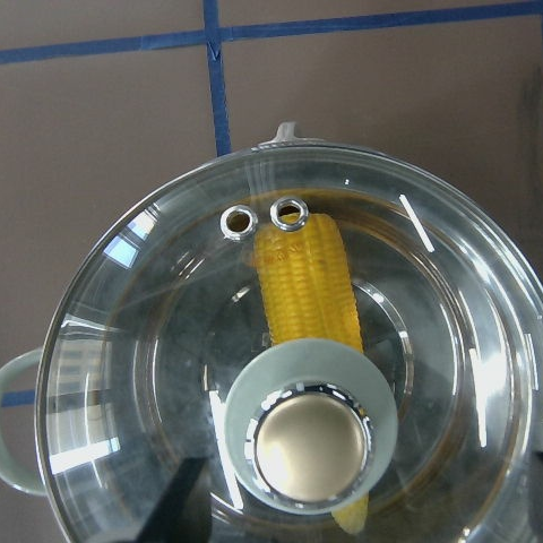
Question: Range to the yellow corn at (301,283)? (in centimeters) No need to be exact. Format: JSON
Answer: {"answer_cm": 27}

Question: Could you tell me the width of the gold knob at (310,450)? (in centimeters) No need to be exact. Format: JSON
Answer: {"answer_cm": 4}

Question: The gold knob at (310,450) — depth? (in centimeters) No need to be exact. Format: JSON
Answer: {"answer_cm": 18}

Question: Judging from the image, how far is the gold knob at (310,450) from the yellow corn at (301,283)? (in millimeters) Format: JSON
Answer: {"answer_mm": 112}

